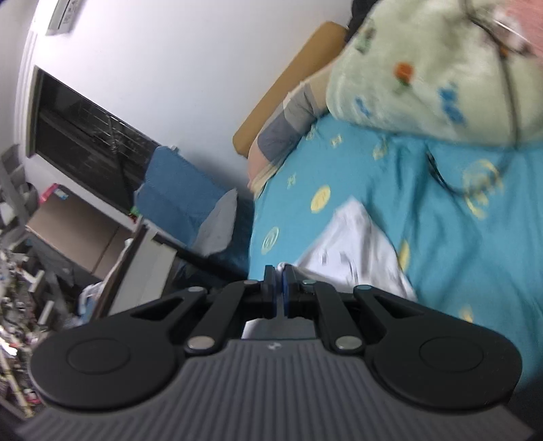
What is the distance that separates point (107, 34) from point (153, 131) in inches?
28.67

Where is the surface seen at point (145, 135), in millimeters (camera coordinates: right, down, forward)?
(-829, -488, 1402)

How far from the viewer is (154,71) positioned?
1.13m

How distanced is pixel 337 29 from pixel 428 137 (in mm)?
886

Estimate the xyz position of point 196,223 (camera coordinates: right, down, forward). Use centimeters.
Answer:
(-52.0, 7.5, 159.0)

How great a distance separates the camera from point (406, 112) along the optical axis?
14.50 inches

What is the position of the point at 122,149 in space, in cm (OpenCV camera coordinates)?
(-110.9, -44.9, 154.1)

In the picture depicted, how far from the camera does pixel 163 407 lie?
0.03m

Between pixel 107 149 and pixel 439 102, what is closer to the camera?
pixel 439 102

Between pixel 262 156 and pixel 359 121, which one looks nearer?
pixel 359 121

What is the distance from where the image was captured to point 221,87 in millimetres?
1206

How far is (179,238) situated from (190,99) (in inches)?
38.85

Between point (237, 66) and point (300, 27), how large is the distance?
37.7cm

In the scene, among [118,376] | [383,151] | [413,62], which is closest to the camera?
[118,376]

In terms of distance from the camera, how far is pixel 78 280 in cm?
160.8

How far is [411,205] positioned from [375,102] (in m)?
0.22

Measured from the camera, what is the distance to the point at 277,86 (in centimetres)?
112.0

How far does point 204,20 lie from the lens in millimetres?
963

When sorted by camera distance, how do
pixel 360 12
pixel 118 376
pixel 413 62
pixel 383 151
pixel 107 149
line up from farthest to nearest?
pixel 107 149, pixel 360 12, pixel 383 151, pixel 413 62, pixel 118 376

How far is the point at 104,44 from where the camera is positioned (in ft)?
3.19

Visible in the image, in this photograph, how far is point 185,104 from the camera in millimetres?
1272

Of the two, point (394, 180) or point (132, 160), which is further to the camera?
point (132, 160)

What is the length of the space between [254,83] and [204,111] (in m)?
0.33
